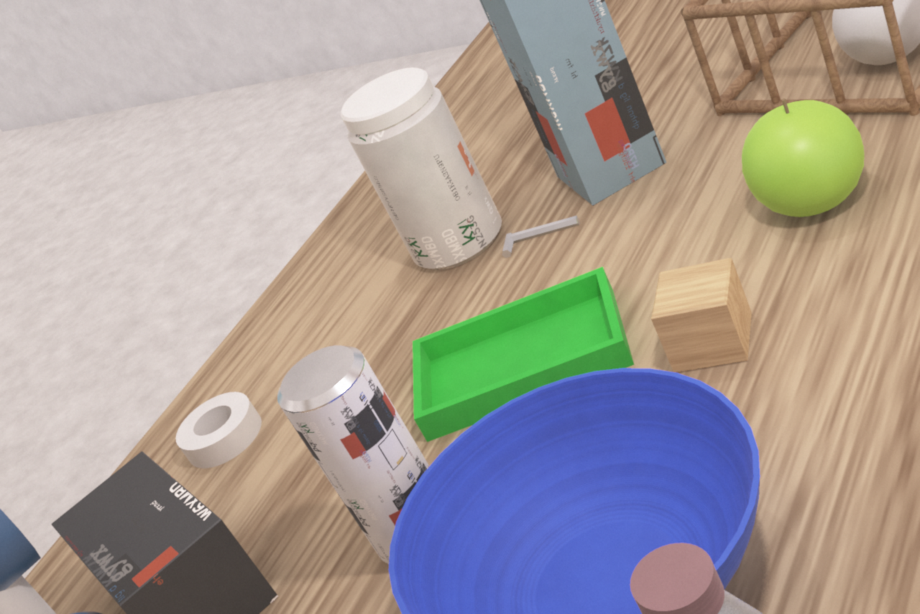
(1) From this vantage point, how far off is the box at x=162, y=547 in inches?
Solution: around 27.8 inches
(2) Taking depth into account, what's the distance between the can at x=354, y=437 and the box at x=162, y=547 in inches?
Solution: around 5.7 inches
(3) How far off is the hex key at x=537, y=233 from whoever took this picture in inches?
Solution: around 37.4 inches
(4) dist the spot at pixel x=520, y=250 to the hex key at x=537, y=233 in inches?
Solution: around 0.8 inches
